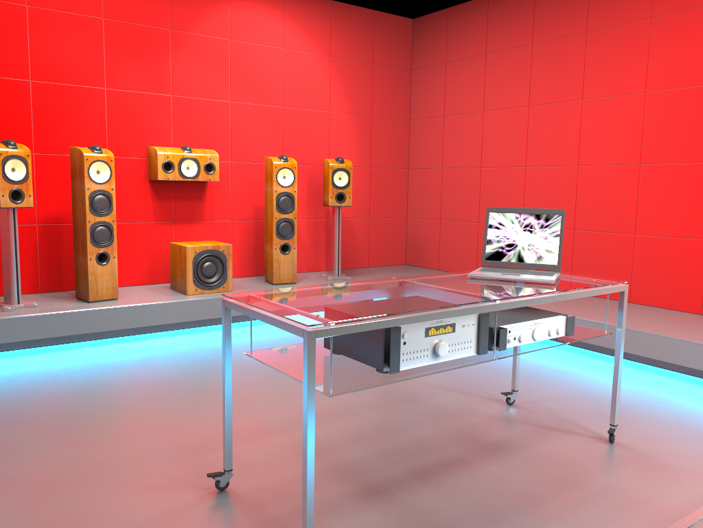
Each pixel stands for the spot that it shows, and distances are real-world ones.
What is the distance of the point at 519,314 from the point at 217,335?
253 centimetres

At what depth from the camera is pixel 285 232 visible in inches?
195

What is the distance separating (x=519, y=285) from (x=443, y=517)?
890 mm

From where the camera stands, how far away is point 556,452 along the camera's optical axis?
8.13 ft

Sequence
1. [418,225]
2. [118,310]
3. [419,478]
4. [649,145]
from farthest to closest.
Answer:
[418,225] > [649,145] > [118,310] > [419,478]

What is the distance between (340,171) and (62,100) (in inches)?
85.7

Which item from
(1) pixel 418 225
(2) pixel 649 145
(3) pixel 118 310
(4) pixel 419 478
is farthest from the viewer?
(1) pixel 418 225

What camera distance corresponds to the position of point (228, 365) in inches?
81.1

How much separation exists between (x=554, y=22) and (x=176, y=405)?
13.3 feet

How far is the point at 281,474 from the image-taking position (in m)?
2.25

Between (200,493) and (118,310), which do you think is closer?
(200,493)

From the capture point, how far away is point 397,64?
6104 mm

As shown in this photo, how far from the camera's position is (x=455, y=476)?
225cm

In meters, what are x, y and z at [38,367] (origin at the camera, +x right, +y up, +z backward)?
(-1.79, -0.59, -3.48)

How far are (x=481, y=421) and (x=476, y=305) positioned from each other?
1.00m

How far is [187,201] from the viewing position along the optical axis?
4.99 metres

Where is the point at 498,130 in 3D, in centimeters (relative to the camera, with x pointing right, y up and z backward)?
(129, 117, -535)

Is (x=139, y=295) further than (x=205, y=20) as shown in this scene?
No

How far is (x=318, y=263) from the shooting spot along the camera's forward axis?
5.81 meters

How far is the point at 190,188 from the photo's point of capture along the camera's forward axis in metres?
4.99

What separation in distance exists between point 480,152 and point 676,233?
6.23 feet

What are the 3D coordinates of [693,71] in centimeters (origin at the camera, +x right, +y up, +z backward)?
(225, 127, -401)

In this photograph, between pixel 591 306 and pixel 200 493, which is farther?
pixel 591 306
